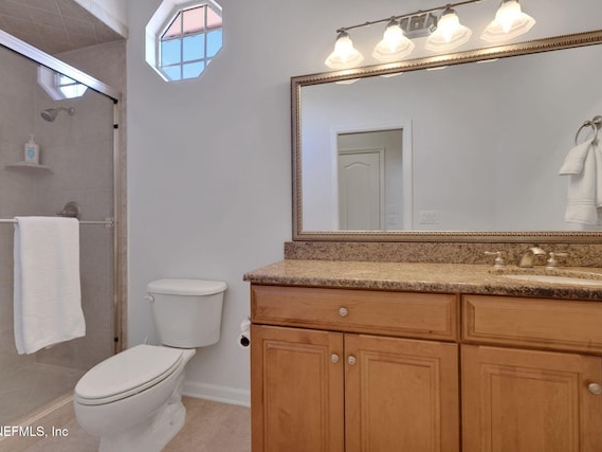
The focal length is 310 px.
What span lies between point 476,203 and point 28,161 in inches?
95.1

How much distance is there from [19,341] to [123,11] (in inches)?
78.3

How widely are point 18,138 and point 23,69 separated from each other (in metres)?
0.37

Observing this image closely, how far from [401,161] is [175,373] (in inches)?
58.3

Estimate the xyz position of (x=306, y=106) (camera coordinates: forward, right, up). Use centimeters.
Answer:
(166, 2, 65)

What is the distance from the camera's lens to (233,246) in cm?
180

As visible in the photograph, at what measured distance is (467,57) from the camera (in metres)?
1.45

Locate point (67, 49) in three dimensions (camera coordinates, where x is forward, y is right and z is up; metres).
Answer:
(2.05, -1.62, 1.22)

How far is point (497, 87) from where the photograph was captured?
144 centimetres

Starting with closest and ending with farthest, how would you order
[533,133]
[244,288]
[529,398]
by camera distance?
1. [529,398]
2. [533,133]
3. [244,288]

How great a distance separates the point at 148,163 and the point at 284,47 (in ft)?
3.56

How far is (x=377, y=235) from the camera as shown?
1.57 metres

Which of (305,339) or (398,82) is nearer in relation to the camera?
(305,339)

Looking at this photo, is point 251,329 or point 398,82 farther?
point 398,82

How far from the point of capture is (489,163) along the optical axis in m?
1.45

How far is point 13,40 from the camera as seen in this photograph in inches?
54.9

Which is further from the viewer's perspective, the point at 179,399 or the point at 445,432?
the point at 179,399

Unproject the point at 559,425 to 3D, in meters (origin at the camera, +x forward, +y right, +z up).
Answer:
(0.92, 0.75, -0.58)

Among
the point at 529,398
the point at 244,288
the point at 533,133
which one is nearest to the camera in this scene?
the point at 529,398

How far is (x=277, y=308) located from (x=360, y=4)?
1.57 metres

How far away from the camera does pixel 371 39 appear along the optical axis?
159cm

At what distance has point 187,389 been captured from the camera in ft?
6.19

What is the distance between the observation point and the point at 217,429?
1.57m
